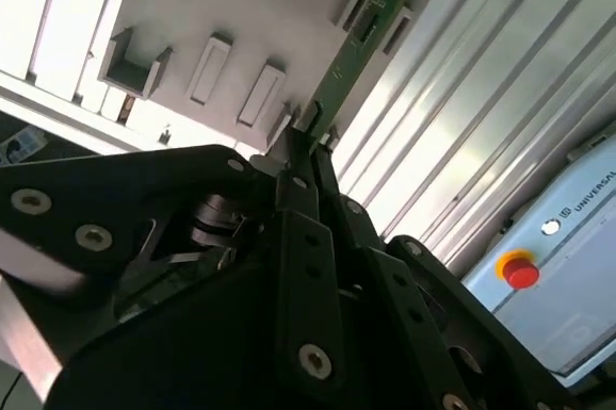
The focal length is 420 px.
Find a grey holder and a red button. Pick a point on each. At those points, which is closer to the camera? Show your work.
Grey holder: pixel (119, 72), depth: about 31.9 cm
Red button: pixel (520, 272), depth: about 38.8 cm
Depths: 31.9 < 38.8
Closer: grey holder
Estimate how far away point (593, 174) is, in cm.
36.0
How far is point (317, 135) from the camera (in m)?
0.157
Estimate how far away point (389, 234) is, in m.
0.438
